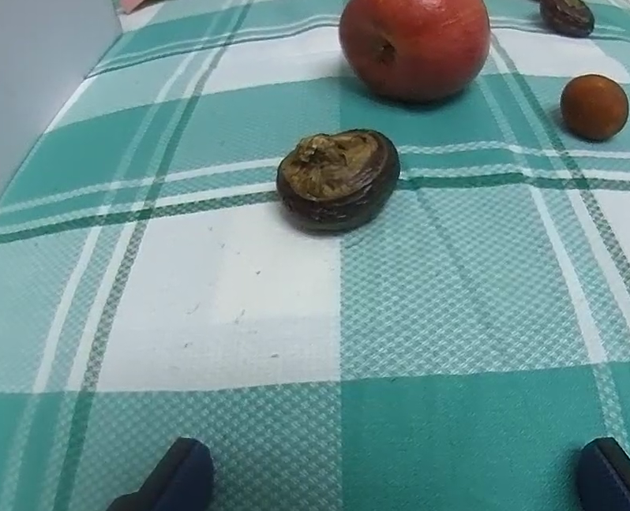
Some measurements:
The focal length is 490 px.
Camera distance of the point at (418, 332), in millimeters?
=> 131 millimeters.
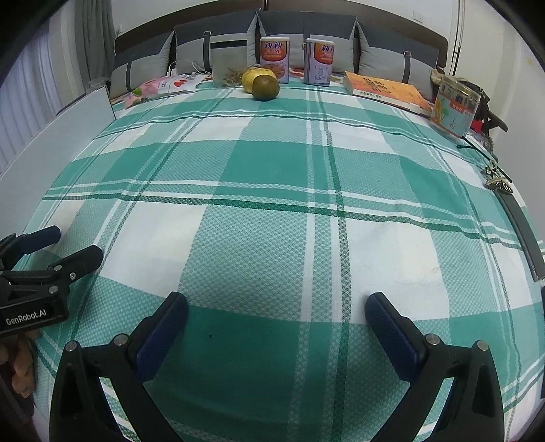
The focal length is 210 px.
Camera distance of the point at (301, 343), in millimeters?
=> 96 millimeters.
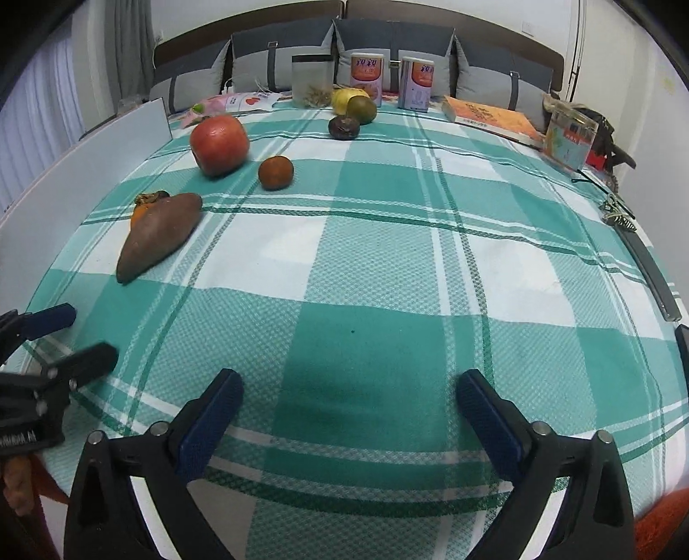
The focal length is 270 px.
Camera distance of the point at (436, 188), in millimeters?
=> 217 millimeters.
